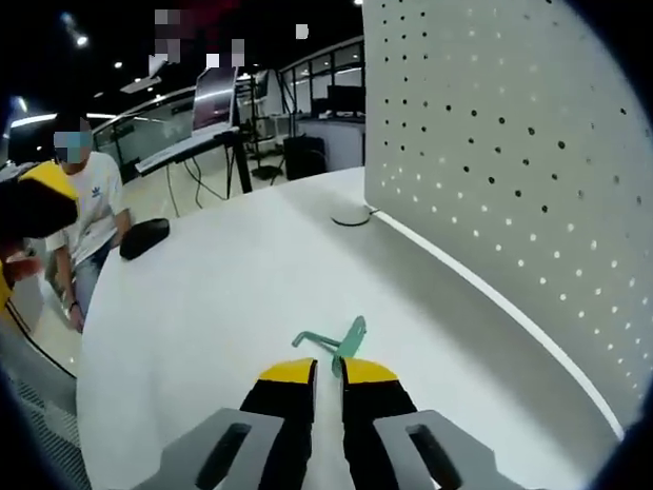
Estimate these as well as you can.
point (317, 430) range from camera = 9.5 cm.
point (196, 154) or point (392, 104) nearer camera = Point (392, 104).
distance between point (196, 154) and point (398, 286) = 50.3 cm.
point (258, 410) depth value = 5.8 cm.
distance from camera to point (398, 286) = 19.0 cm.
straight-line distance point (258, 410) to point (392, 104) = 26.6 cm.
